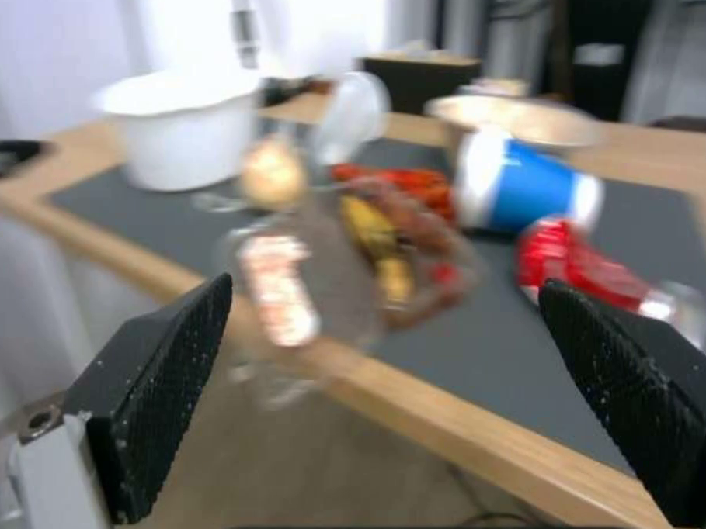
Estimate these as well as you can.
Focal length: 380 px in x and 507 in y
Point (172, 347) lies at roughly 83 mm from the camera.
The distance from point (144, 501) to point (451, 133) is 462 mm.
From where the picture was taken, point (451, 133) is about 475 mm away.
